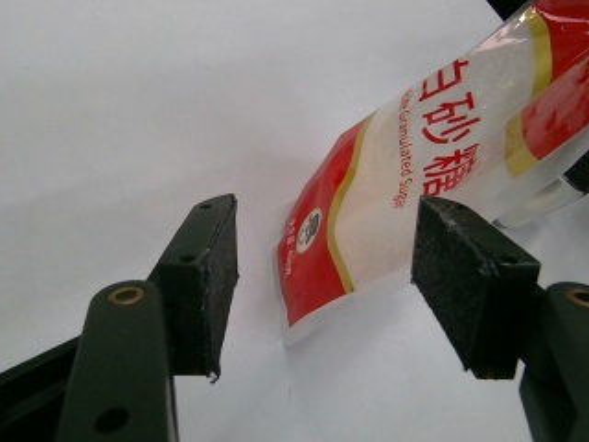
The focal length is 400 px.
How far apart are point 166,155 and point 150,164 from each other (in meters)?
0.01

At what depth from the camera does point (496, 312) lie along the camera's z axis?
0.245 ft

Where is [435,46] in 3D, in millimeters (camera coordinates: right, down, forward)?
(150, -186, 428)

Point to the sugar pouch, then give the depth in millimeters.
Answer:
(448, 139), 151 millimeters

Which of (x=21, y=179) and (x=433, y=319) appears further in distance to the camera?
(x=433, y=319)

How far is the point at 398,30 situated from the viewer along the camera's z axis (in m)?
0.41

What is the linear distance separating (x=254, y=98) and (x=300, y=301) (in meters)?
0.15

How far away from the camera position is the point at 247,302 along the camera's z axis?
19.7 centimetres

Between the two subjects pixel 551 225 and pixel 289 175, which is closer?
pixel 289 175

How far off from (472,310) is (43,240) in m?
0.17

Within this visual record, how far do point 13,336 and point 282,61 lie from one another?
0.24 m

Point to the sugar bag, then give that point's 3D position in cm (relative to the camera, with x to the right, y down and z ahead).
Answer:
[413,174], at (4.5, -1.8, 15.4)

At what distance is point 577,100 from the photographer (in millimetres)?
90

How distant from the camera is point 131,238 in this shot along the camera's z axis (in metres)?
0.18

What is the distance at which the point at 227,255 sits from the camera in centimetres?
9.7

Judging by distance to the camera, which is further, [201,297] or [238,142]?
[238,142]

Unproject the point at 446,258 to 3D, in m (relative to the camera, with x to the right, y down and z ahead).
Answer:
(0.033, 0.008, 0.089)

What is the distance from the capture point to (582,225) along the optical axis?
0.41m

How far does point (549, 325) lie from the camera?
67 mm
